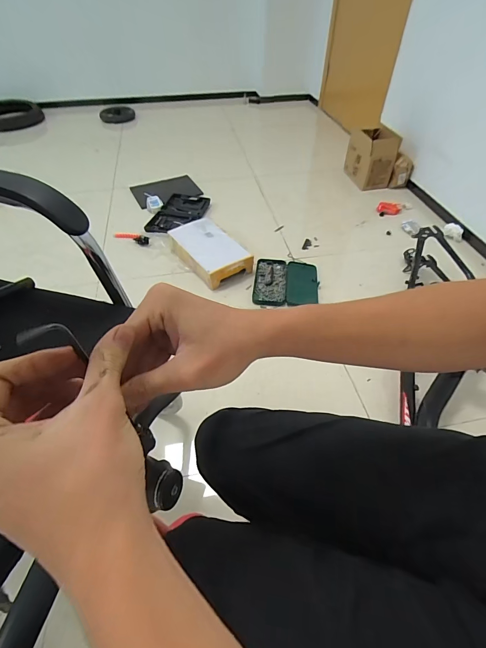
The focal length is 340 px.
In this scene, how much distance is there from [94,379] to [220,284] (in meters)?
1.115

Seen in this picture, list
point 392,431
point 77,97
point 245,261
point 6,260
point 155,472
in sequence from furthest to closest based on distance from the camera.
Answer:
point 77,97, point 6,260, point 245,261, point 392,431, point 155,472

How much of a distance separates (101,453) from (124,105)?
8.997ft

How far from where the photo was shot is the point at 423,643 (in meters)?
0.255

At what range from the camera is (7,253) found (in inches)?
55.52

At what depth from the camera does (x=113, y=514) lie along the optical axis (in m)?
0.144

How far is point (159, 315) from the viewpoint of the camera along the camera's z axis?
228 millimetres

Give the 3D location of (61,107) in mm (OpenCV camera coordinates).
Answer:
(-1231, -1467, 2291)

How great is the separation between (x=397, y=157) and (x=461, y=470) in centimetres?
182.1

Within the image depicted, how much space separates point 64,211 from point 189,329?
1.214ft

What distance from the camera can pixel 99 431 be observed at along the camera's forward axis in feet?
0.535

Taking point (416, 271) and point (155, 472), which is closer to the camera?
point (155, 472)

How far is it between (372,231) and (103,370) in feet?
5.247

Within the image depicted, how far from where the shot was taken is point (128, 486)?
157mm

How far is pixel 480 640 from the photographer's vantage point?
0.819ft

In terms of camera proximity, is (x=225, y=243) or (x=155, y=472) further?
(x=225, y=243)

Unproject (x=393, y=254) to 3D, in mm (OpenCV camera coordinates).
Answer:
(644, -300, 1451)

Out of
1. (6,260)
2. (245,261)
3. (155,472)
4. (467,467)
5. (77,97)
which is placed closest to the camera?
(155,472)

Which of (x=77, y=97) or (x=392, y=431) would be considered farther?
(x=77, y=97)

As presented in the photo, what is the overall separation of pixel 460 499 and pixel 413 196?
1908 mm

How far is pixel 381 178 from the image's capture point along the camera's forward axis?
70.91 inches

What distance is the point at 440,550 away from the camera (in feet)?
0.998

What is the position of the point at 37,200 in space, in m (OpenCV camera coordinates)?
(-0.282, -0.170, 0.465)
